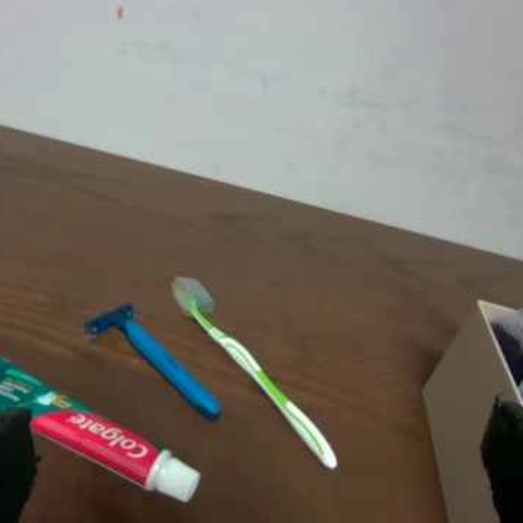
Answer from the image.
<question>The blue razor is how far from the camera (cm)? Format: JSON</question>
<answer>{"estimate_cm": 35}</answer>
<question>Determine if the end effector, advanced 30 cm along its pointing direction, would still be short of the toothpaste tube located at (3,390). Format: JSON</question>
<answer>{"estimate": false}</answer>
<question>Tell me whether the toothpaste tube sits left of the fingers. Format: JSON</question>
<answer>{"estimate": true}</answer>
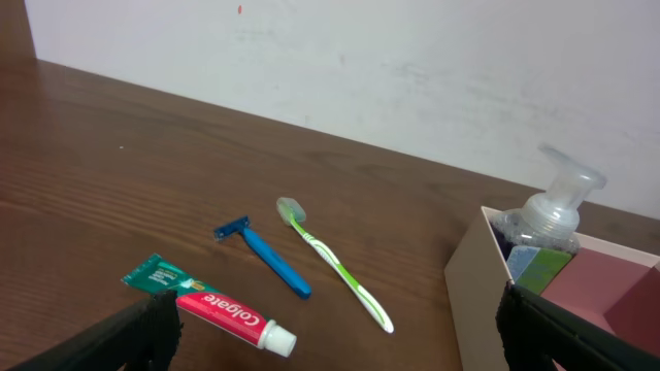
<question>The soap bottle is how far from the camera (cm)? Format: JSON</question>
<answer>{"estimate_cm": 29}</answer>
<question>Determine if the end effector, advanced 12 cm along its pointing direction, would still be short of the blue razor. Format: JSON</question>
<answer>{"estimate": true}</answer>
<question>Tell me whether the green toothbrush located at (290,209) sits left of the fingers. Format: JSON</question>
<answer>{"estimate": true}</answer>
